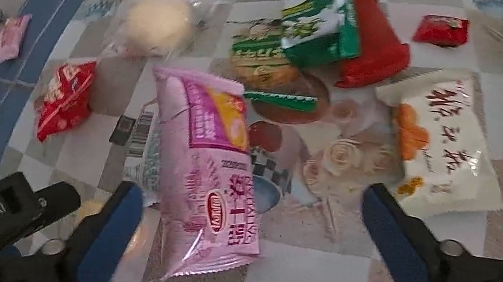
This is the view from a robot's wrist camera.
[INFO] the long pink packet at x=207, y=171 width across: 2 inches
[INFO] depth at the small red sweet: 7 inches
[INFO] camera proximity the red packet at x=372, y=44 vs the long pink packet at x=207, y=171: The long pink packet
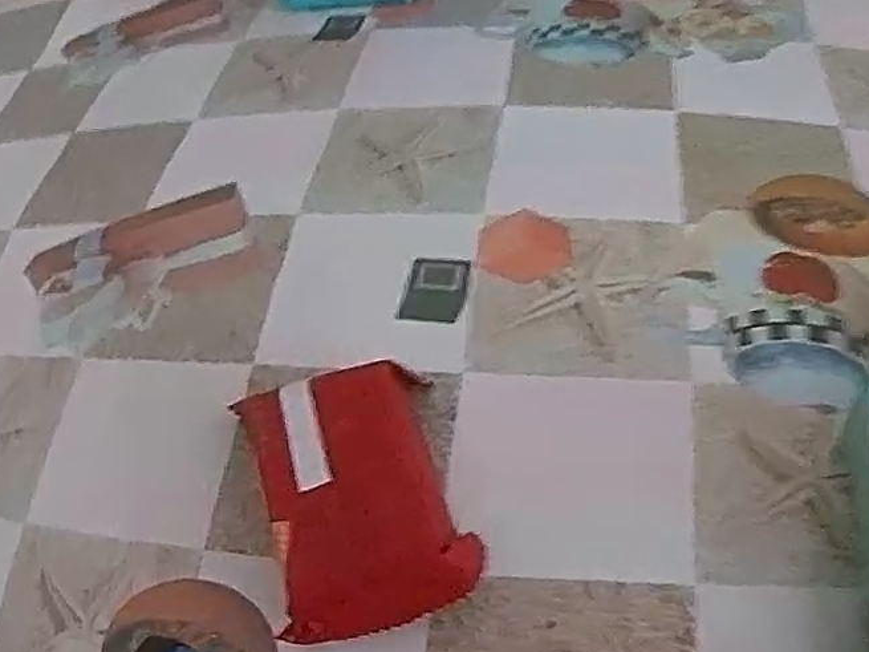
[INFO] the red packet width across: 2 inches
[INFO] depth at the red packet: 7 inches
